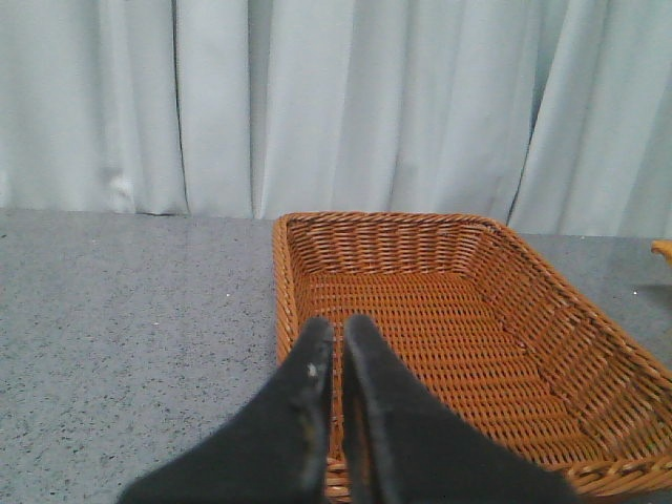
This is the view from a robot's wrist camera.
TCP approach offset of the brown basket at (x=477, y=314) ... 32 centimeters
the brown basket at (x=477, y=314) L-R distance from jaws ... right: 13 centimeters
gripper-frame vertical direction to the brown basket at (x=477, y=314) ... down
